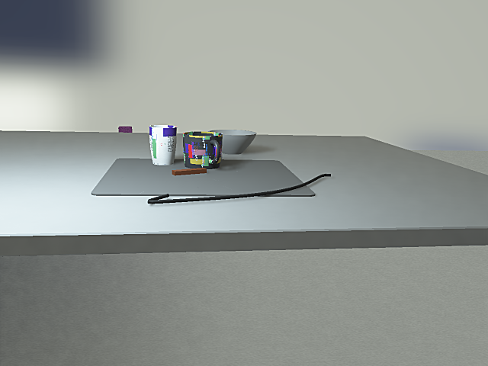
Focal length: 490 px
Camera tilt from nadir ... 78 degrees
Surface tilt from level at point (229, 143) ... 55 degrees
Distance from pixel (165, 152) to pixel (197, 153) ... 75 millimetres
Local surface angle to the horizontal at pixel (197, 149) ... 87 degrees
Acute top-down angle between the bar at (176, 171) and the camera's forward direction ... 58 degrees
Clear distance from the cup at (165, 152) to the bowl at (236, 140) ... 150 millimetres
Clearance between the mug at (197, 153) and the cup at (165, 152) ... 17 millimetres
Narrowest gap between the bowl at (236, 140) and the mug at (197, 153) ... 116 millimetres
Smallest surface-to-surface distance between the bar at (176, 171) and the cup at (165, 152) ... 89 millimetres
